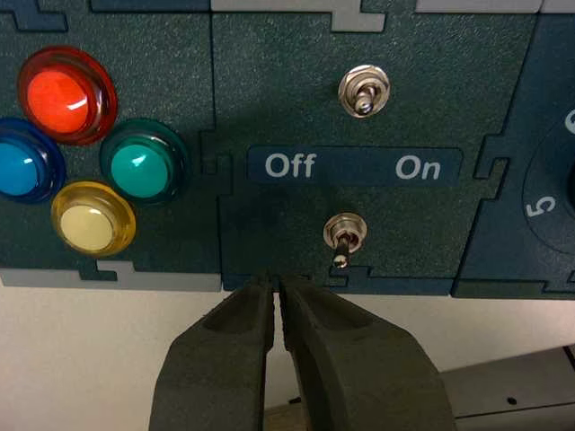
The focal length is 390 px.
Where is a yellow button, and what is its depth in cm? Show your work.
Location: (87, 227)
Endpoints: (61, 190), (124, 248)
Size in pixels = √((124 − 61)² + (248 − 190)²) = 86 px
Physical size ≈ 3.2 cm
Depth = focal length × physical size / size in pixels = 390 × 3.2 / 86 = 14.5 cm
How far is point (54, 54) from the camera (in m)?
0.123
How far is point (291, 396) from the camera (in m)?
0.334
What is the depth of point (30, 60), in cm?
12.4
